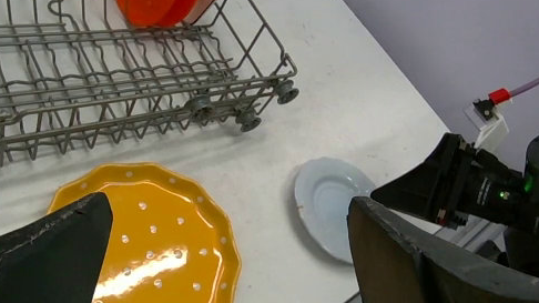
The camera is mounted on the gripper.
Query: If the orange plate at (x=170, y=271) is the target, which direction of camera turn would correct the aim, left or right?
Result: left
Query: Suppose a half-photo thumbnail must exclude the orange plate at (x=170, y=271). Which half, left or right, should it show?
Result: right
